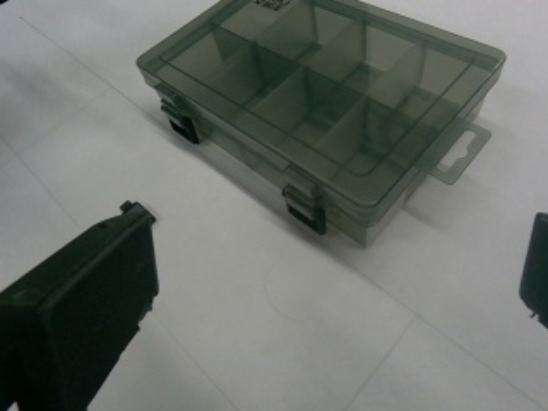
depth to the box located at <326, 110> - 25.3 cm
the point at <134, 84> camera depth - 32.7 cm
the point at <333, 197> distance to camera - 18.0 cm
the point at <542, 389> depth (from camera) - 15.6 cm
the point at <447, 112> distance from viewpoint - 18.7 cm
